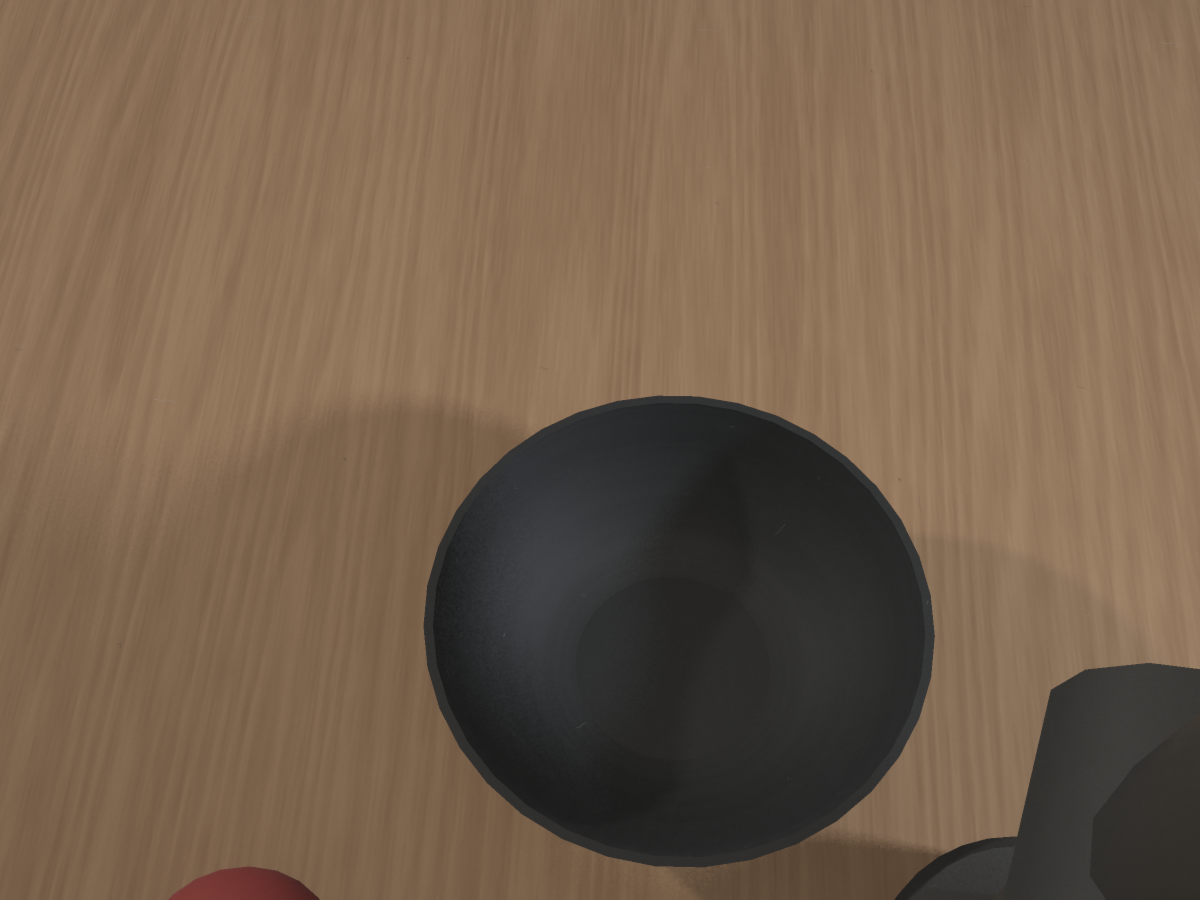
Please tell me the depth of pixel [548, 737] as seen from the camera. -> Close to 47.3 cm.
How far does the camera sit from the bowl seen at [679, 631]? -> That's 50.0 cm.
Please tell me the depth of pixel [775, 731] as seen from the camera. -> Maybe 48.0 cm.
how far apart the bowl seen at [679, 631] and pixel [775, 731] -> I'd say 4.8 cm.
